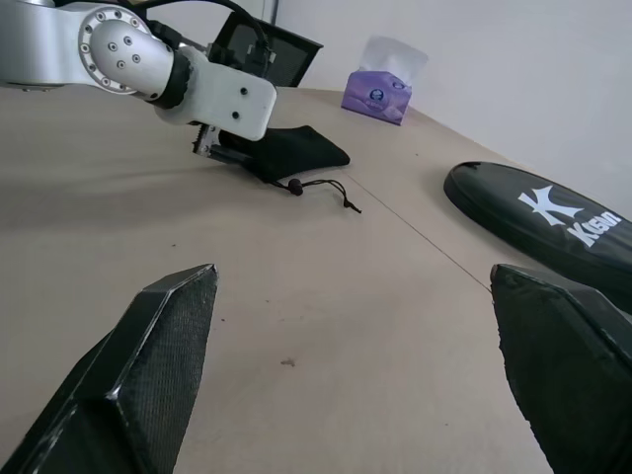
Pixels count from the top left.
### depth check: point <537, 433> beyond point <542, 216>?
no

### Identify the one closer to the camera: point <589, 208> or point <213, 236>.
point <213, 236>

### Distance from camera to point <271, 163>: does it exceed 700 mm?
no

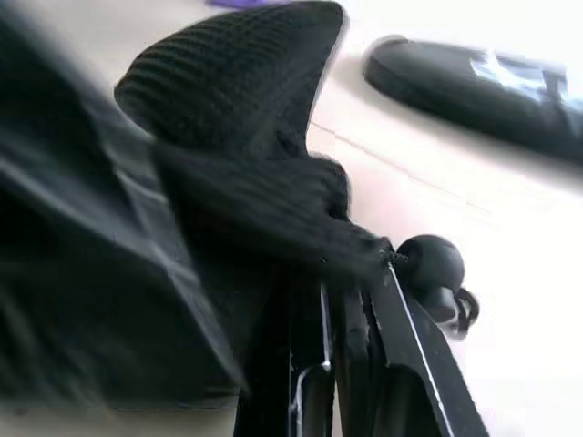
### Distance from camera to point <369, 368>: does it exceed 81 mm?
no

